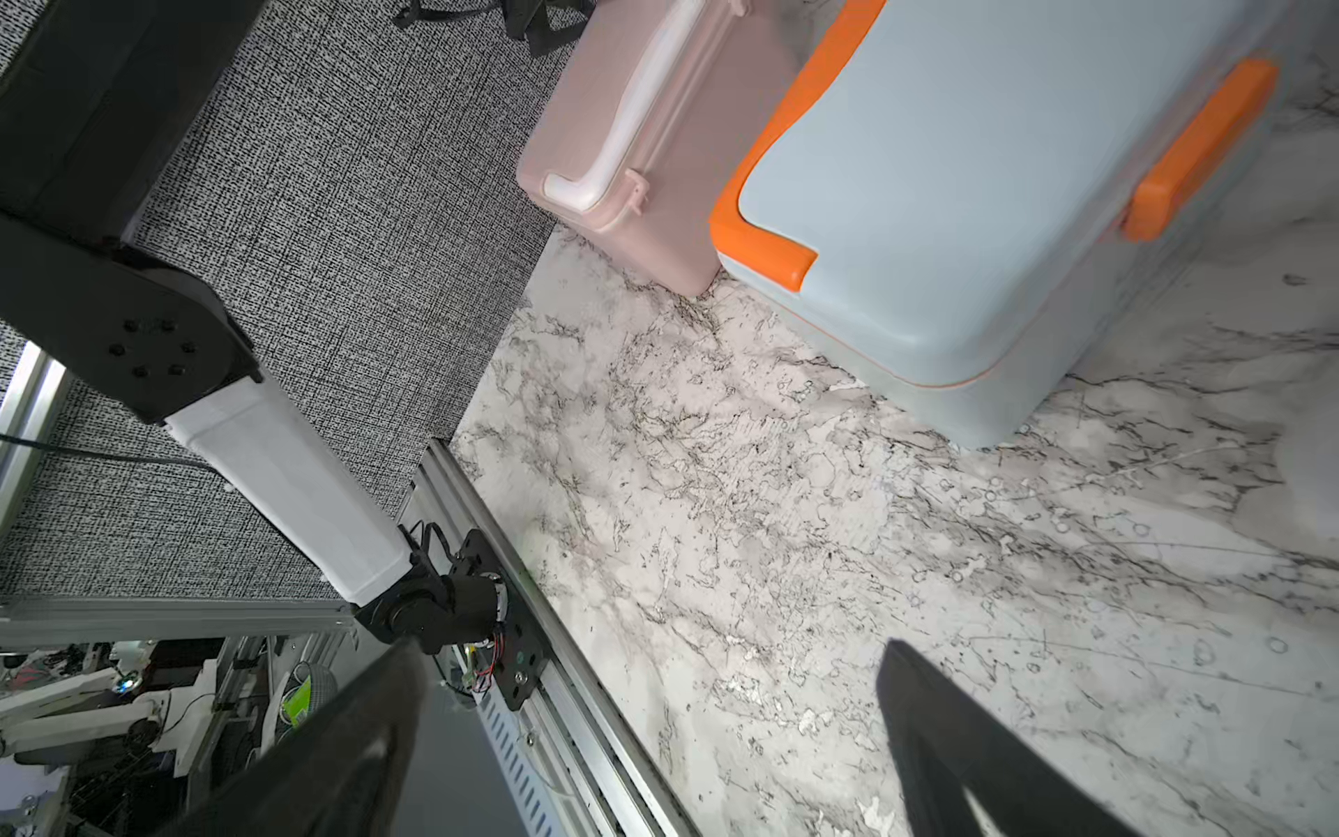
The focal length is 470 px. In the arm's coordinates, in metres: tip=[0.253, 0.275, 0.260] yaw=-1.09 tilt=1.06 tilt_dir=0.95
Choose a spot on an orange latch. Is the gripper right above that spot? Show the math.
Orange latch: at (1197, 152)
Where the gripper would land: (919, 652)
Gap right in the image ≈ 0.137 m
Gap up in the image ≈ 0.140 m
Image right, in the arm's axes = (cos(yaw), sin(yaw)) = (cos(-1.09), sin(-1.09)) = (0.462, -0.887)
Image up, in the arm's axes = (-sin(yaw), cos(yaw)) = (0.887, 0.462)
Move = gap right × image right + gap up × image up = 0.137 × (0.462, -0.887) + 0.140 × (0.887, 0.462) = (0.187, -0.057) m
Target = tip + move = (0.253, 0.275) + (0.187, -0.057) = (0.440, 0.218) m
Distance to move = √(0.187² + (-0.057)²) = 0.195 m
Lined up (within 0.02 m)? 0.195 ≥ 0.02, so no
